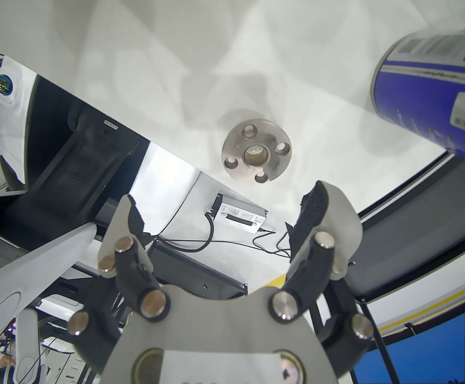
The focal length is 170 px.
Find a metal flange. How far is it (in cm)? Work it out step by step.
Pixel: (237, 146)
Opposite edges: (223, 144), (291, 157)
Size in pixels = √((291 − 223)² + (157 − 144)²) = 69 px
Physical size ≈ 5.5 cm
Depth = focal length × physical size / size in pixels = 170 × 5.5 / 69 = 13.6 cm
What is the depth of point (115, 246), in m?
0.078
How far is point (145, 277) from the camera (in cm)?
6.8
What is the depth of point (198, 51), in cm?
12.1
